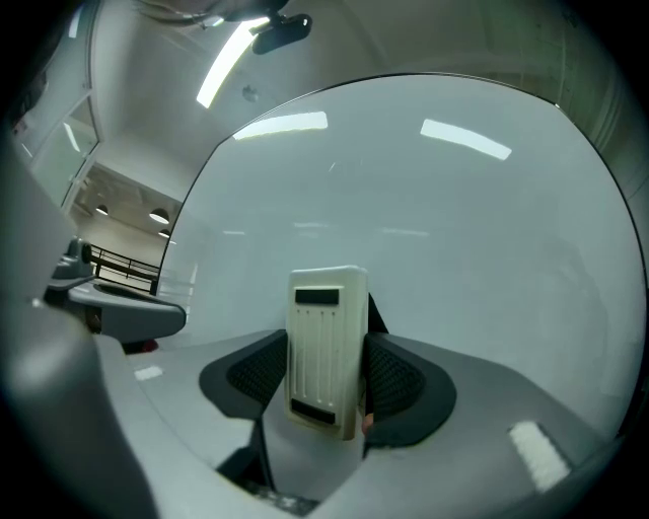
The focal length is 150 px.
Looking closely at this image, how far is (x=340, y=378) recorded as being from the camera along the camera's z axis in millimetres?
80

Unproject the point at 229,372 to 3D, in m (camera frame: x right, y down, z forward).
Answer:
(-0.037, 0.045, 0.044)

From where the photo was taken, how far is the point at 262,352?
0.07 meters

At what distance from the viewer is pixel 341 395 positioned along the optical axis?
7.8cm

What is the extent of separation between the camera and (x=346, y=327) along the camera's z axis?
8.6 centimetres

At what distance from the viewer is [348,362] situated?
0.08 metres

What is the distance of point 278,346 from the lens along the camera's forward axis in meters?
0.09

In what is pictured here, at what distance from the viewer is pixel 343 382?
79mm

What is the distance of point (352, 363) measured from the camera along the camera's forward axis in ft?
0.26

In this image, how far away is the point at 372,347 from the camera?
0.08 m
